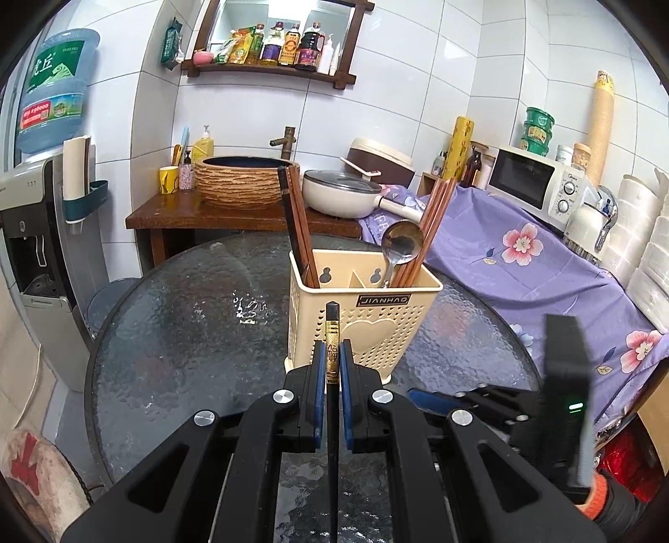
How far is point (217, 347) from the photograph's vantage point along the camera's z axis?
0.32 metres

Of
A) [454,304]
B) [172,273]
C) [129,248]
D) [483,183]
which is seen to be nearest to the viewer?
[172,273]

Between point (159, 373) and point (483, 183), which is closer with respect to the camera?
point (159, 373)

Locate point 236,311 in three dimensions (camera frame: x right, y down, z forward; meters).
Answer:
(-0.158, 0.048, 0.388)

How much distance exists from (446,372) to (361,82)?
1.23m

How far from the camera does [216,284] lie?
43.6 centimetres

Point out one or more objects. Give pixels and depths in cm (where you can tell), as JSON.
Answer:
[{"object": "purple floral cloth", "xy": [523, 259], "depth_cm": 68.7}, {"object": "woven-pattern basin", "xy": [243, 184], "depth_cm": 69.8}, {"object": "cream perforated utensil holder", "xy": [364, 318], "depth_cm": 23.3}, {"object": "metal spoon", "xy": [400, 247], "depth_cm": 26.5}, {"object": "blue bottle", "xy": [54, 88]}, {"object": "gold band", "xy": [333, 355]}]

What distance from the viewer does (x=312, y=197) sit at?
0.83 meters

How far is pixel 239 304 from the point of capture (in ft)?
1.32

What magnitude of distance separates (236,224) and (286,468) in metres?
0.68

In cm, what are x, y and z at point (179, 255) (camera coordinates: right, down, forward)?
(-34.2, -5.7, 48.9)

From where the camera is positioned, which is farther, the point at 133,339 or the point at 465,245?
the point at 465,245

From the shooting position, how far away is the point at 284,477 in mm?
194

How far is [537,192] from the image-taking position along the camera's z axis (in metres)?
0.71

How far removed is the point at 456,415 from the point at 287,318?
353 millimetres

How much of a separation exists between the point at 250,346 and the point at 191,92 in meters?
1.15

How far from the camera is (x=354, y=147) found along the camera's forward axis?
987 mm

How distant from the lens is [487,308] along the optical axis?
545 mm
